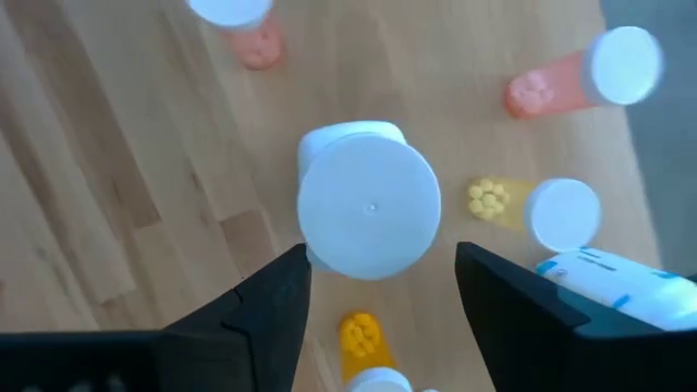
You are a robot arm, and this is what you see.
If the image is revealed gradually from the bottom up, which of the pink medicine bottle at pixel 608,74 or the white cap at pixel 562,205 appears last?
(a) the pink medicine bottle (b) the white cap
Answer:
(a) the pink medicine bottle
Taking image rows numbered from the top, is the row of the pink medicine bottle at pixel 608,74 minus the row of the white cap at pixel 562,205 negative or positive?
(a) negative (b) positive
Answer:
(a) negative
